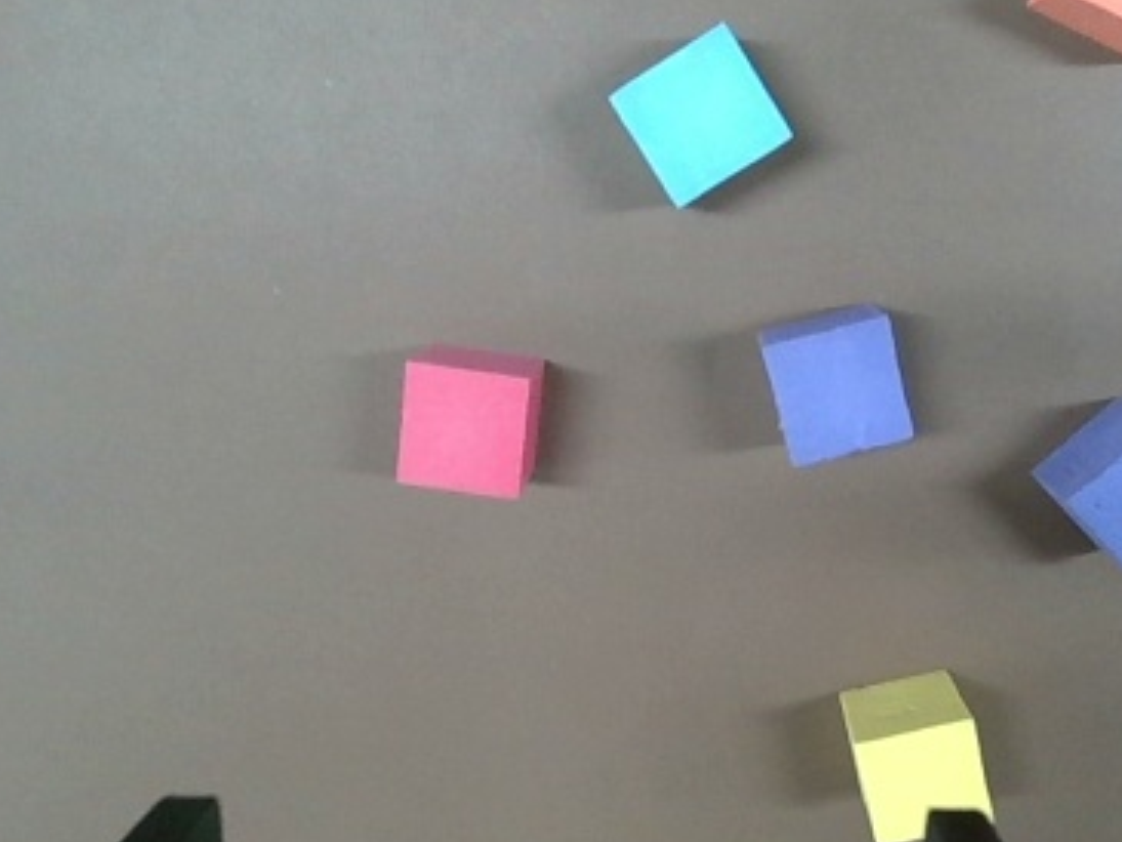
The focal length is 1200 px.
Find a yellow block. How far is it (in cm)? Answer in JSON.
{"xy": [917, 745], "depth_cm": 58.1}
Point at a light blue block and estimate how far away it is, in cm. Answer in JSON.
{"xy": [834, 364], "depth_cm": 54.8}
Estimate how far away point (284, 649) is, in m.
0.651
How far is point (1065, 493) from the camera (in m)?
0.566
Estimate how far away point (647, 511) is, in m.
0.627
